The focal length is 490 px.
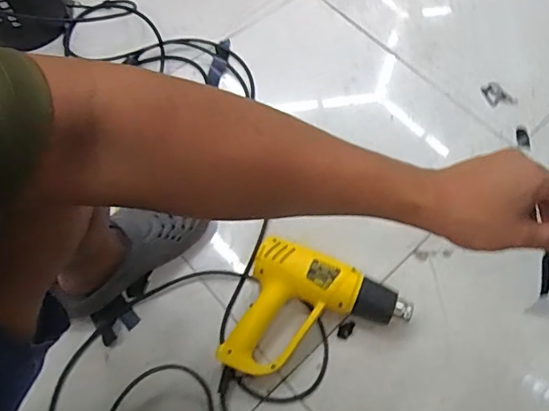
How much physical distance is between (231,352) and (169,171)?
1.616 feet

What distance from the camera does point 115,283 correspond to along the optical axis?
79.4 centimetres

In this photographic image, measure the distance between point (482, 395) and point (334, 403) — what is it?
0.717ft

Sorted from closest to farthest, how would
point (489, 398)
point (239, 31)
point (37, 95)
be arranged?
point (37, 95) < point (489, 398) < point (239, 31)

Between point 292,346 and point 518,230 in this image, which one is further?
point 292,346

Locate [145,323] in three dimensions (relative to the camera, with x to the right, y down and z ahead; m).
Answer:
(-0.197, 0.181, 0.815)

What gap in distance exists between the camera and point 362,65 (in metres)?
1.01

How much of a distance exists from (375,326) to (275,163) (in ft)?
1.79

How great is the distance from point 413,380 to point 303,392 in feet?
0.55

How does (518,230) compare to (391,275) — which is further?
(391,275)

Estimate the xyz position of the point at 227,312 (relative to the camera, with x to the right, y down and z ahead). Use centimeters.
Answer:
(-7.0, 16.6, 80.5)

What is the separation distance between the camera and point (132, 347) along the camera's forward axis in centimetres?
80.0

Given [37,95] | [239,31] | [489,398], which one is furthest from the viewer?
[239,31]

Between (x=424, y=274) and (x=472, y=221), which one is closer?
(x=472, y=221)

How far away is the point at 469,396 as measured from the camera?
72.5cm

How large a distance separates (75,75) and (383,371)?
0.64 meters

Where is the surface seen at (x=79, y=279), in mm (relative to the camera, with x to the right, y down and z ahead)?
(-265, 98, 719)

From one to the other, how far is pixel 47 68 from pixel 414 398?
0.68 m

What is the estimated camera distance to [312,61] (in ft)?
3.38

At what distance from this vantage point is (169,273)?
2.759 ft

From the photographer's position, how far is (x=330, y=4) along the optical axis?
3.617 ft

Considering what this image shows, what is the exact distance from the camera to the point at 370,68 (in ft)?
3.28

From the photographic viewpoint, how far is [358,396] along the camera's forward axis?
29.43 inches
